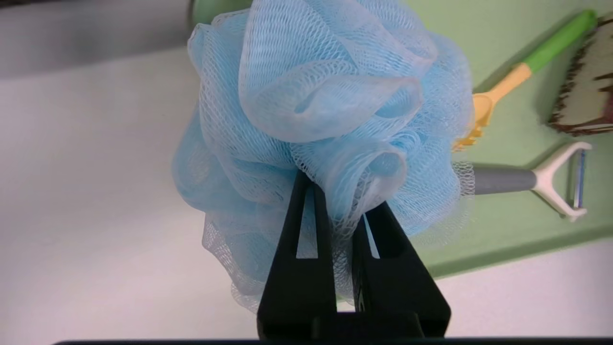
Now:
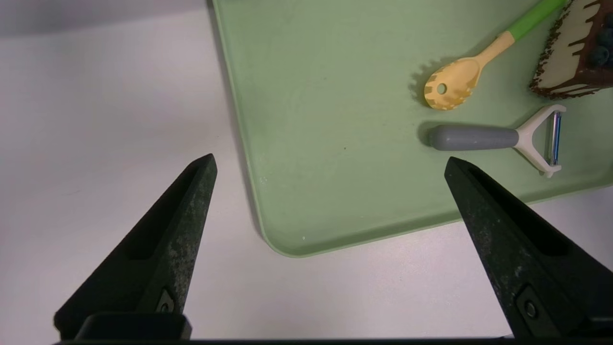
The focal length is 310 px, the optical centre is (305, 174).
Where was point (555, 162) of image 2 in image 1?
[580, 205]
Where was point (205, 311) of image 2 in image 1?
out of view
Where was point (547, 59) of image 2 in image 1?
[568, 93]
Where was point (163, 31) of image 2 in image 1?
[146, 73]
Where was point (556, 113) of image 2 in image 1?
[580, 151]
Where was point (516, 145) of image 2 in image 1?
[534, 188]
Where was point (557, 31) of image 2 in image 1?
[580, 62]
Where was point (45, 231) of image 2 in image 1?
[23, 285]
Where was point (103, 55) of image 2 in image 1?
[83, 99]
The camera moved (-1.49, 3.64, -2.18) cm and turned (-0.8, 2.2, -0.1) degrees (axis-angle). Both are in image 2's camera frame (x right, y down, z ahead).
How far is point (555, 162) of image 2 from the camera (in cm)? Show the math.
Match in image 1: (580, 205)
Lens distortion: small
Corrected for the turn = (580, 205) rotated by (0.8, -2.2, 0.1) degrees = (559, 200)
Parallax in y = 200 - 162 = 38 px
Pixels from centre = 200 - 174 = 26 px
Depth = (focal length * move down - pixels from centre * move ahead) / parallax = (310 * 3.64 - 26 * (-2.18)) / 38 = (1128.4 - (-56.68)) / 38 = 1185.08 / 38 = 31.2 cm
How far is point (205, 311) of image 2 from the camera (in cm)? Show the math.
Match in image 1: out of view, so can't triangulate
Depth by eye ≈ 27.9 cm
